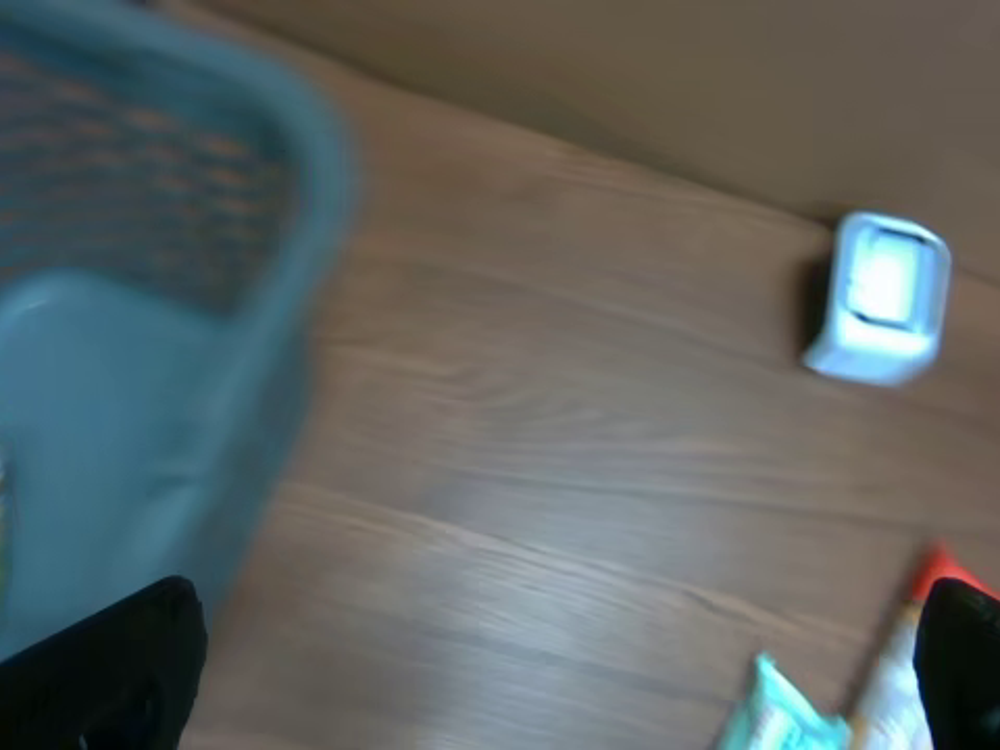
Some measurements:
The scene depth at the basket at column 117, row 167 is 35 cm.
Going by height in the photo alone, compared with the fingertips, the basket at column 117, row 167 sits higher.
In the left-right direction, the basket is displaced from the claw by 23 cm to the left.
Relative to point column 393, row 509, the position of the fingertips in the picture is lower.
